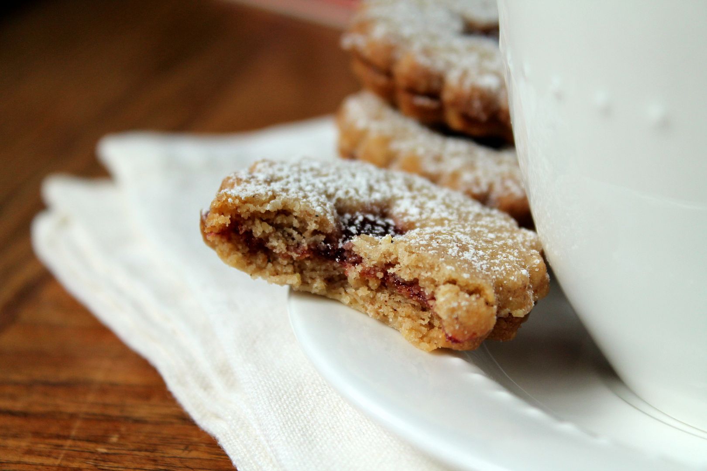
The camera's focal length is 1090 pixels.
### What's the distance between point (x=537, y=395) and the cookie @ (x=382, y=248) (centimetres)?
3.5 cm

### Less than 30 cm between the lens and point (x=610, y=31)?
yep

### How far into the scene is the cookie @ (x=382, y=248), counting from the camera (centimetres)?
17.8 cm

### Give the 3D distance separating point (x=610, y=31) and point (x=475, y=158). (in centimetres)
8.2 cm

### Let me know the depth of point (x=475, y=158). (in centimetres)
22.9 cm

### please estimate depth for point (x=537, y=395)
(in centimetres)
17.7 cm

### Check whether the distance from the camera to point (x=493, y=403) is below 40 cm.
yep

